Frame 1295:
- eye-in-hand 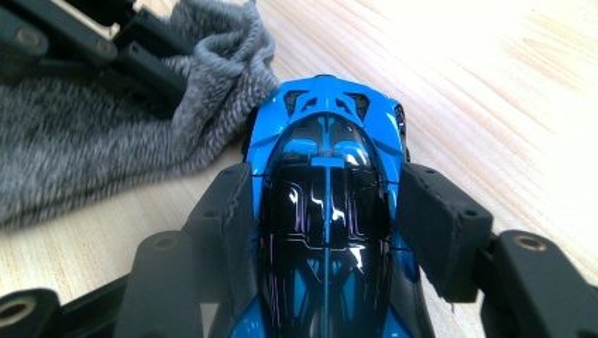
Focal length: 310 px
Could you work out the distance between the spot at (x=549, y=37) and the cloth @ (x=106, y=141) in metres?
0.253 meters
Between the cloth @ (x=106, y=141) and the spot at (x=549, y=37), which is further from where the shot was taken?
The spot at (x=549, y=37)
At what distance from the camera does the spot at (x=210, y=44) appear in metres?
0.141 meters
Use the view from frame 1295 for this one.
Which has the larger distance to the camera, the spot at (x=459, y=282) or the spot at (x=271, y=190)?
The spot at (x=271, y=190)
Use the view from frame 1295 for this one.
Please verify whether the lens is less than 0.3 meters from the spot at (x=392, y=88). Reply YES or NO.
YES
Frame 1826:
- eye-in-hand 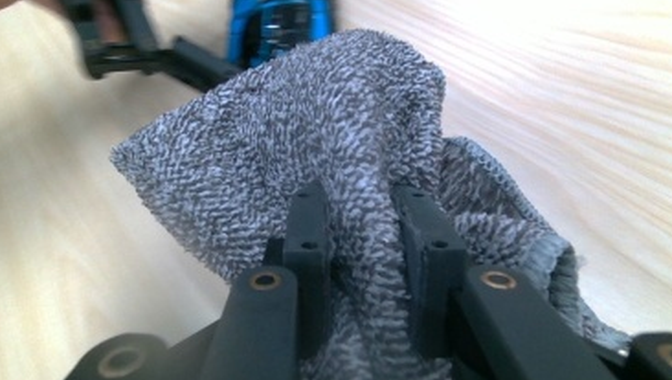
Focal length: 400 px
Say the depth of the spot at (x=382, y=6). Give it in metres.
0.251 meters
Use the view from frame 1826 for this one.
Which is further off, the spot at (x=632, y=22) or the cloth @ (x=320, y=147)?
The spot at (x=632, y=22)
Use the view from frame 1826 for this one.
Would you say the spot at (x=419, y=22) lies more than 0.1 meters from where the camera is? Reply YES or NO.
YES
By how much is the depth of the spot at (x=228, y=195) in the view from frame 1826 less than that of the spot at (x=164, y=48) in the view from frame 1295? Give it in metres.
0.038 meters
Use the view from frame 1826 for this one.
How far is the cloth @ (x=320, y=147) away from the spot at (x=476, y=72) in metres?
0.145 meters
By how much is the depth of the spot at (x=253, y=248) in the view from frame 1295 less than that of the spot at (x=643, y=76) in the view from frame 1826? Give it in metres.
0.096 meters
